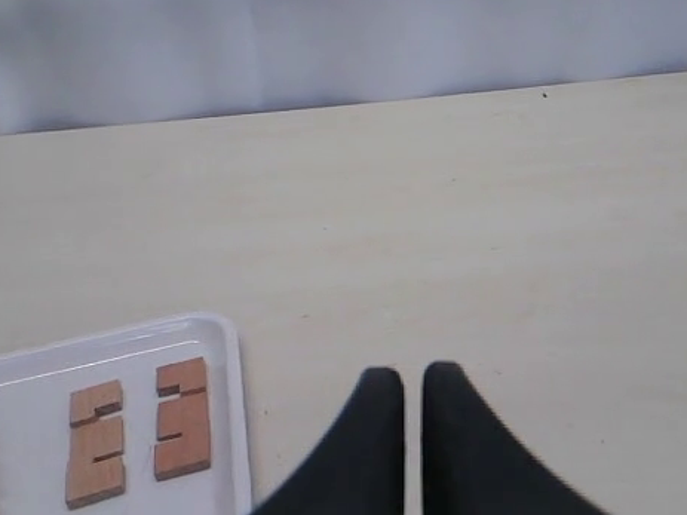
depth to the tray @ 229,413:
376 millimeters.
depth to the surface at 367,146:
627 millimeters.
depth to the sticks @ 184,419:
381 millimeters.
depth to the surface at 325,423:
370 millimeters.
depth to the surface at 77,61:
657 millimeters.
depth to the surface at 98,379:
420 millimeters.
